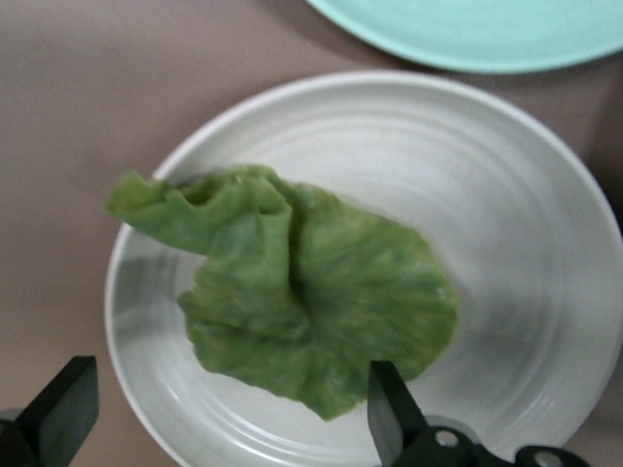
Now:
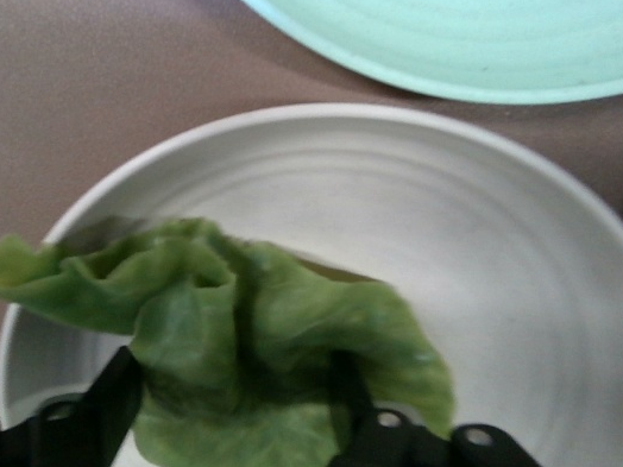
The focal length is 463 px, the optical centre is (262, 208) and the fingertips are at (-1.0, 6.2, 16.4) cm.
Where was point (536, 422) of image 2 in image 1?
[523, 331]
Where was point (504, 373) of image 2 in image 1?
[496, 290]
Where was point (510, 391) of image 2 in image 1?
[501, 305]
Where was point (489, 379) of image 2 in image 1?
[483, 294]
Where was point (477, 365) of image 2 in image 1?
[474, 283]
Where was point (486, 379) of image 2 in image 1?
[481, 294]
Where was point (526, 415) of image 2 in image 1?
[514, 325]
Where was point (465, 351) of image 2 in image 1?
[465, 272]
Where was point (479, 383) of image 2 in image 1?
[475, 297]
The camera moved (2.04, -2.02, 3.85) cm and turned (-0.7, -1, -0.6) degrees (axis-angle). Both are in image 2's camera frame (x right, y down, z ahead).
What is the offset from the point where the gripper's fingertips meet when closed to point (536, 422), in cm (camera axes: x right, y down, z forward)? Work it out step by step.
Match in image 1: (523, 331)
Lens distortion: small
Without the rotation = (523, 331) rotated by (0.7, 1, 0.6) degrees = (532, 329)
Parallax in y = 329 − 422 = -93 px
Pixels from centre = 329 − 208 = 121 px
Depth = (focal length × move down − pixels from centre × move ahead) ÷ parallax = (463 × (-2.02) − 121 × 3.85) ÷ (-93) = (-935.26 − 465.85) ÷ (-93) = -1401.11 ÷ (-93) = 15.1 cm
Right of the camera ≈ 9.1 cm
Down from the camera ≈ 7.1 cm
From the fingertips = (right, down, depth) − fingertips = (9.1, 7.1, 15.1) − (-1.0, 6.2, 16.4) = (10.1, 0.9, -1.3) cm
Between the fingers? no
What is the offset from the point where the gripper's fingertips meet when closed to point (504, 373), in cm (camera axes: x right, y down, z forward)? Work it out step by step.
Match in image 1: (496, 290)
Lens distortion: small
Without the rotation = (496, 290) rotated by (0.7, 1, 0.6) degrees = (505, 287)
Parallax in y = 287 − 373 = -86 px
Pixels from centre = 287 − 208 = 79 px
Depth = (focal length × move down − pixels from centre × move ahead) ÷ parallax = (463 × (-2.02) − 79 × 3.85) ÷ (-86) = (-935.26 − 304.15) ÷ (-86) = -1239.41 ÷ (-86) = 14.4 cm
Right of the camera = (x − centre x) × depth ÷ focal length = (504 − 262) × 14.4 ÷ 463 = 7.5 cm
Down from the camera = (y − centre y) × depth ÷ focal length = (373 − 208) × 14.4 ÷ 463 = 5.1 cm
From the fingertips = (right, down, depth) − fingertips = (7.5, 5.1, 14.4) − (-1.0, 6.2, 16.4) = (8.5, -1.1, -2.0) cm
Between the fingers? no
